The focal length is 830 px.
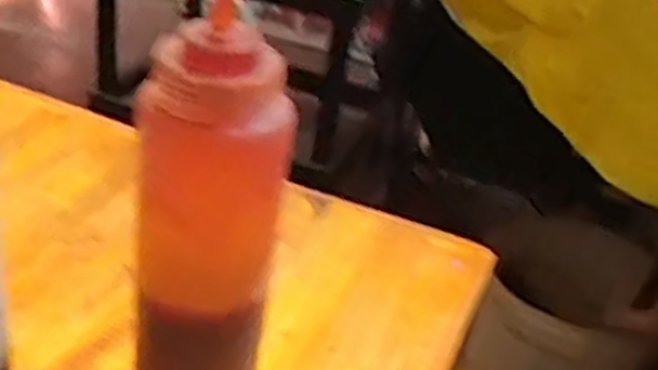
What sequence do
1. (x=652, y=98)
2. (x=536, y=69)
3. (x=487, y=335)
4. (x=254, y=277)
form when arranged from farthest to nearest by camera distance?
(x=487, y=335) > (x=536, y=69) > (x=652, y=98) > (x=254, y=277)

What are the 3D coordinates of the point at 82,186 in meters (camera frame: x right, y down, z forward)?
(-0.199, 0.001, 0.657)

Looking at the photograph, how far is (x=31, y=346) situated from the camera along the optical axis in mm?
503

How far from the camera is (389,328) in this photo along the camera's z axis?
567mm

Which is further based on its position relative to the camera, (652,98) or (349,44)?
(349,44)

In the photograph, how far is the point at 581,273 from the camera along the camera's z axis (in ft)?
5.072

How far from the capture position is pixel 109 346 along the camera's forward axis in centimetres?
51.8

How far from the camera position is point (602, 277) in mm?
1521

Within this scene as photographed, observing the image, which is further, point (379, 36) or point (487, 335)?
point (379, 36)

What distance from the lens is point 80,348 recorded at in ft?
1.689

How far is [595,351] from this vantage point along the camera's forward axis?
124.6 centimetres

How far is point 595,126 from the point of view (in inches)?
30.79

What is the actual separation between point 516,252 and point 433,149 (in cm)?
27.6

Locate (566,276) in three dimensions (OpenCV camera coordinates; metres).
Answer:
(0.439, 0.170, 1.569)

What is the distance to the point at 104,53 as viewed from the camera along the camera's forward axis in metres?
2.116

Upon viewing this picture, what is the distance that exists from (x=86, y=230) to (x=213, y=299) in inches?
9.94

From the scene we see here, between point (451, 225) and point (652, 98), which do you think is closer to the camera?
point (652, 98)

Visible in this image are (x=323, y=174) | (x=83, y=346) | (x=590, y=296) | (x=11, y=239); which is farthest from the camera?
(x=323, y=174)

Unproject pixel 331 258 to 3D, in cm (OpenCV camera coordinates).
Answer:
(0.2, 5.5, 62.0)

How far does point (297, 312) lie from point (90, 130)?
29.3 centimetres

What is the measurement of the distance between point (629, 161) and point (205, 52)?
1.796 ft

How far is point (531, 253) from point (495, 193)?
0.524ft

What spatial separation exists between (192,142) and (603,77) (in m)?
0.579
